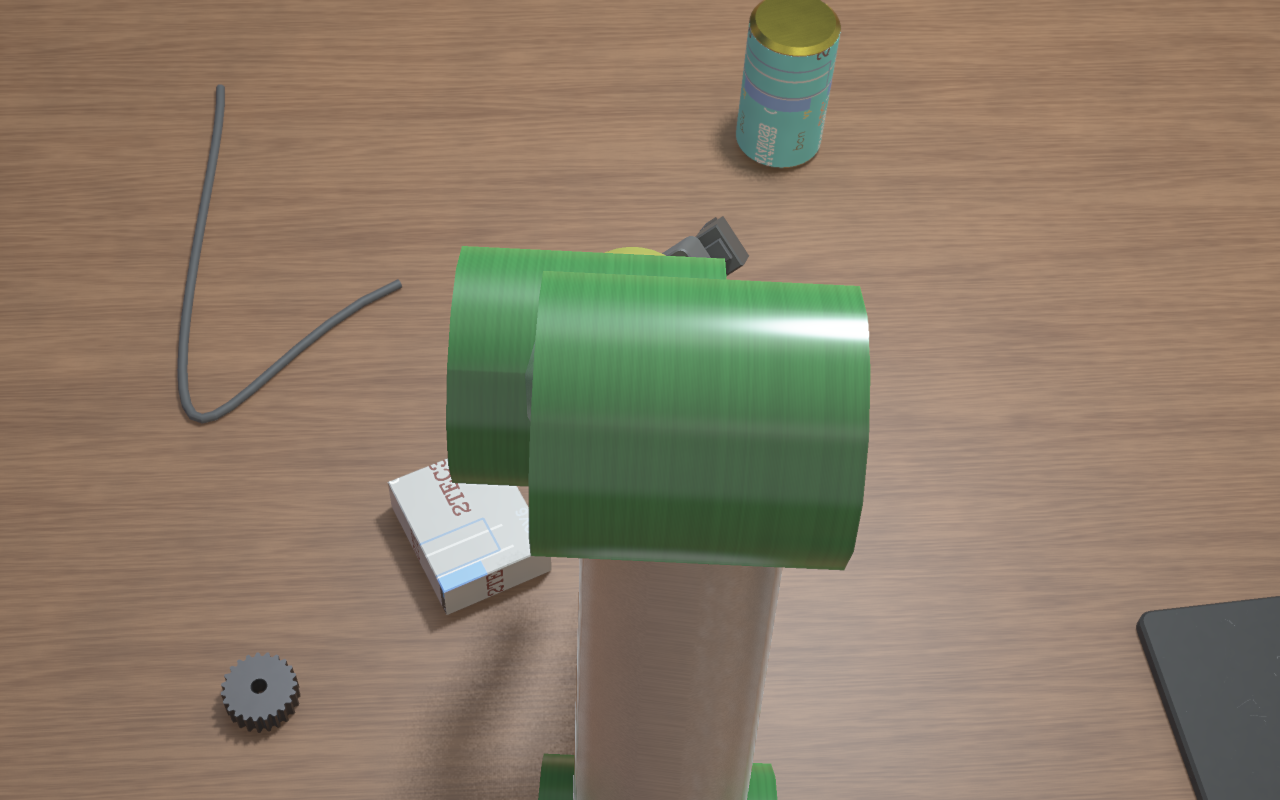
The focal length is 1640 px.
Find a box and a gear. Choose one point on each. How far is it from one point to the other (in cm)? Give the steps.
Box: pixel (465, 535), depth ~ 102.4 cm
Gear: pixel (266, 702), depth ~ 96.8 cm
Difference across the image ~ 14.6 cm
Depth difference = 102.4 - 96.8 = 5.6 cm
Straight-line distance = sqrt(difference across the image**2 + depth difference**2) = sqrt(14.6**2 + 5.6**2) = 15.6 cm
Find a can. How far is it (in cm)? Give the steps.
Position in the image: (786, 81)
Edges: (742, 77), (829, 88)
Apparent size = sqrt((829 - 742)**2 + (88 - 77)**2) = 88 px
Physical size ~ 6.4 cm
Distance = focal length * physical size / apparent size = 1640 * 6.4 / 88 = 119.3 cm
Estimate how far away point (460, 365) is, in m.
0.617
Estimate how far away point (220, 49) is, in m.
1.314
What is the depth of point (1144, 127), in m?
1.302
